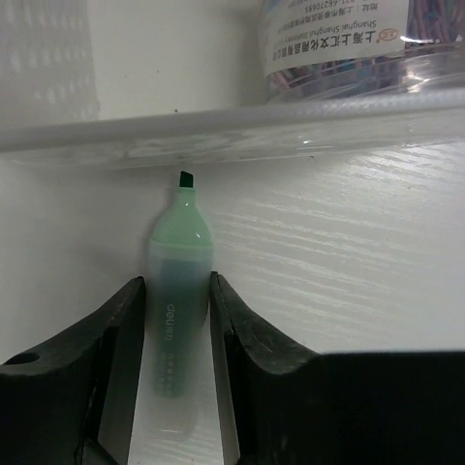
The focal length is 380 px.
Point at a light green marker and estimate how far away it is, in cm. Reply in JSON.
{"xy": [181, 242], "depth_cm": 13.9}
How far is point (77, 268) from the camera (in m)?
0.152
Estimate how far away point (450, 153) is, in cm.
14.5
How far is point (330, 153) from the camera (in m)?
0.145
